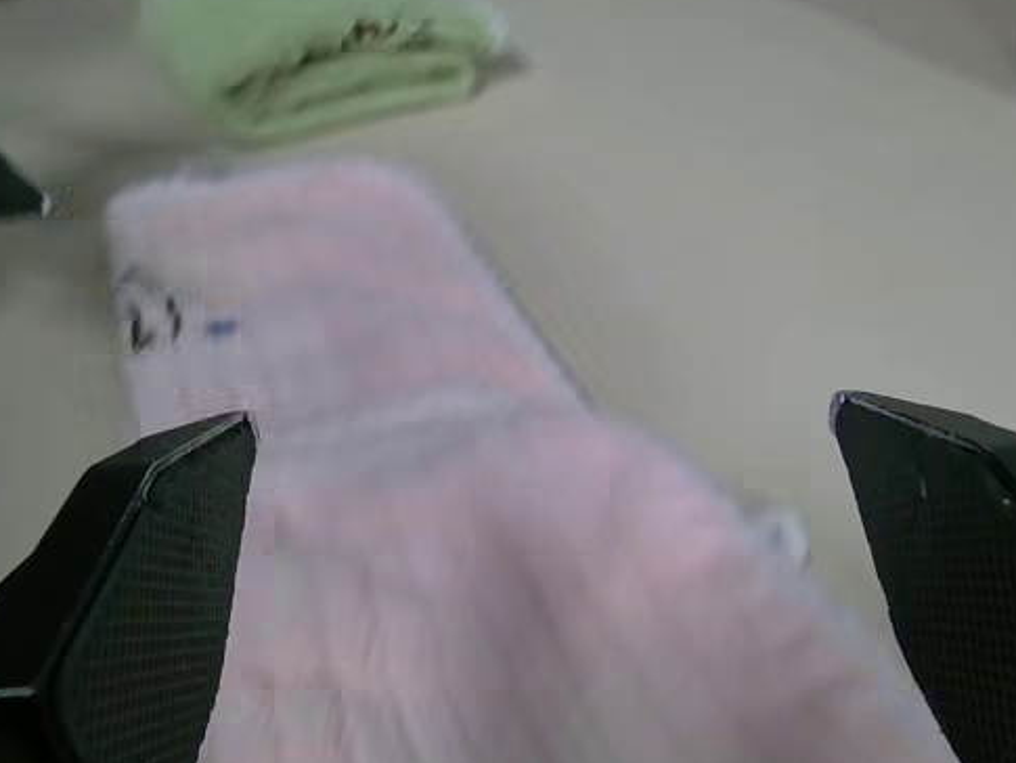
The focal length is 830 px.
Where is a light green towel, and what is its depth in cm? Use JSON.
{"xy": [296, 42], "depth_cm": 36.6}
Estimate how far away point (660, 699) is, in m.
0.183
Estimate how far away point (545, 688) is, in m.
0.187
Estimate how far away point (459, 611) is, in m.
0.202
